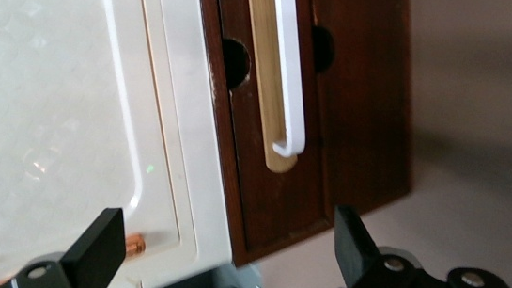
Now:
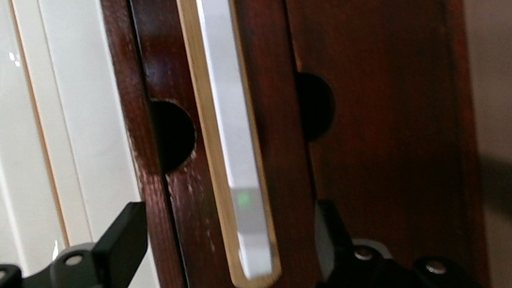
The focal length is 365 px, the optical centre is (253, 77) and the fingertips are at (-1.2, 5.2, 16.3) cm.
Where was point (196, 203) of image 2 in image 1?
[247, 112]
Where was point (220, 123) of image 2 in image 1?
[284, 65]
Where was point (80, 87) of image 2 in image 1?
[179, 24]
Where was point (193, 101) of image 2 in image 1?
[251, 41]
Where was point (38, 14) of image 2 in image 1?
out of view
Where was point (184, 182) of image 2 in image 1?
[240, 96]
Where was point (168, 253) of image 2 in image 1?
[228, 145]
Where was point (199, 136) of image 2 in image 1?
[253, 66]
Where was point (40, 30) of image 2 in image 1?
out of view
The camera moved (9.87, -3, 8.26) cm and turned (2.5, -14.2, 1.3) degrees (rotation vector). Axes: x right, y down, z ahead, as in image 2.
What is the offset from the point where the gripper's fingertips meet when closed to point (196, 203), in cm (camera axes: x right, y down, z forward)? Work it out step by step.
Match in image 1: (247, 112)
Lens distortion: small
Without the rotation = (247, 112) rotated by (-2.5, 14.2, -1.3) degrees = (340, 129)
Disparity in x = 340 − 196 = 144 px
Pixels from centre = 340 − 253 = 87 px
Depth = (focal length × move right − pixels from centre × move ahead) ÷ disparity = (365 × 9.87 − 87 × 8.26) ÷ 144 = (3602.55 − 718.62) ÷ 144 = 2883.93 ÷ 144 = 20.0 cm
Right of the camera = (x − centre x) × depth ÷ focal length = (196 − 253) × 20.0 ÷ 365 = -3.1 cm
Down from the camera = (y − centre y) × depth ÷ focal length = (203 − 77) × 20.0 ÷ 365 = 6.9 cm
Offset = (right, down, depth) − fingertips = (-3.1, 6.9, 20.0) − (-1.2, 5.2, 16.3) = (-1.9, 1.7, 3.7) cm
Between the fingers? no
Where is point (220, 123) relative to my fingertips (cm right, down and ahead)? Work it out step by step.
Match in image 1: (284, 65)
Lens distortion: small
Without the rotation = (284, 65) rotated by (-2.5, 14.2, -1.3) degrees = (379, 79)
Disparity in x = 379 − 220 = 159 px
Pixels from centre = 379 − 253 = 126 px
Depth = (focal length × move right − pixels from centre × move ahead) ÷ disparity = (365 × 9.87 − 126 × 8.26) ÷ 159 = (3602.55 − 1040.76) ÷ 159 = 2561.79 ÷ 159 = 16.1 cm
Right of the camera = (x − centre x) × depth ÷ focal length = (220 − 253) × 16.1 ÷ 365 = -1.5 cm
Down from the camera = (y − centre y) × depth ÷ focal length = (123 − 77) × 16.1 ÷ 365 = 2.0 cm
Offset = (right, down, depth) − fingertips = (-1.5, 2.0, 16.1) − (-1.2, 5.2, 16.3) = (-0.3, -3.2, -0.2) cm
Between the fingers? no
